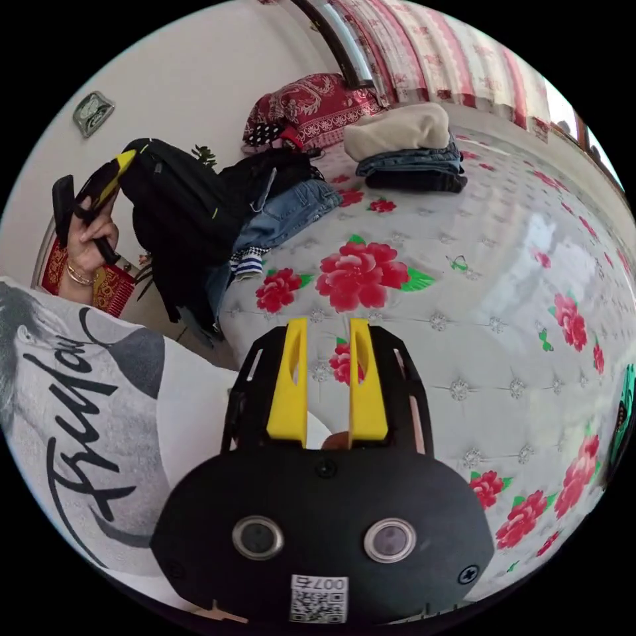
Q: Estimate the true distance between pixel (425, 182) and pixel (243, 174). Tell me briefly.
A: Between pixel (425, 182) and pixel (243, 174), the distance is 54.4cm.
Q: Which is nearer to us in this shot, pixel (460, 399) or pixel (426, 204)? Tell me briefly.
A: Looking at pixel (460, 399) and pixel (426, 204), what sits nearer the lens is pixel (460, 399).
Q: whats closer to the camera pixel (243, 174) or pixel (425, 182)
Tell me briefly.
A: Of pixel (243, 174) and pixel (425, 182), the camera is closer to pixel (425, 182).
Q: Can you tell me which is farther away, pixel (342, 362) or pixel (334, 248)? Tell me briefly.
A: Between pixel (342, 362) and pixel (334, 248), the greater distance from the camera belongs to pixel (334, 248).
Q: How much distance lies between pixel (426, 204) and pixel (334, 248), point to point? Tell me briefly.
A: The Euclidean distance from pixel (426, 204) to pixel (334, 248) measures 29.5cm.
